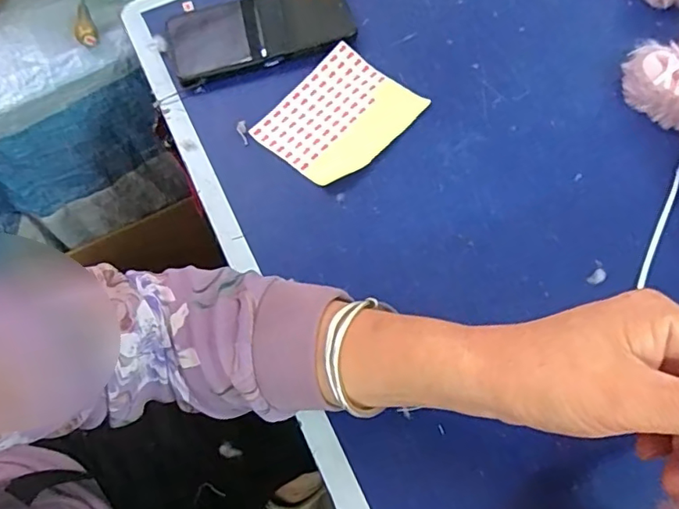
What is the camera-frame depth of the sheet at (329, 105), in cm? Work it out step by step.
Edges: (288, 166), (383, 74)
True span across the line of sight: about 11.1 cm
Apparent span = sqrt((383 - 288)^2 + (166 - 74)^2) = 132 px
Focal length: about 550 px
Distance = focal length * true span / apparent span = 550 * 11.1 / 132 = 46.2 cm
